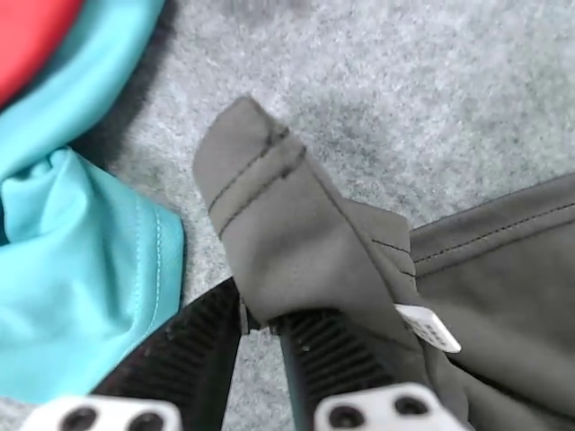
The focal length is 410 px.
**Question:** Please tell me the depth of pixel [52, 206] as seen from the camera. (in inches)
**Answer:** 4.7 in

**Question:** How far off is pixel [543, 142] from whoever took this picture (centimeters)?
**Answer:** 15.1 cm

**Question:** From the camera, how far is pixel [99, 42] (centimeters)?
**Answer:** 12.6 cm

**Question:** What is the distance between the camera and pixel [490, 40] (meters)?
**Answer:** 0.145 m

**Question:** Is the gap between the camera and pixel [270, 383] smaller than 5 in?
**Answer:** no

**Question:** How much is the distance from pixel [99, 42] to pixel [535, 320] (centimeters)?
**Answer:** 17.4 cm

